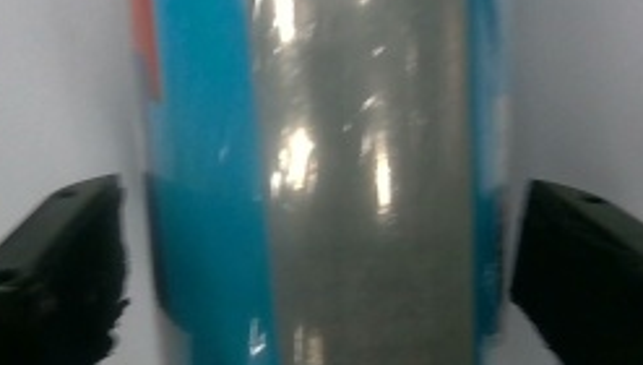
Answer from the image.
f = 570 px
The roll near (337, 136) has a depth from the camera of 2.3 inches.
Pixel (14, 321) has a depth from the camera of 2.4 inches.
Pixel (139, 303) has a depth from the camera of 4.6 inches.
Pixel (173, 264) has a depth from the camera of 2.6 inches.
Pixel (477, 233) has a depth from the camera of 2.6 inches.
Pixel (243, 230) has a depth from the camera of 2.3 inches.
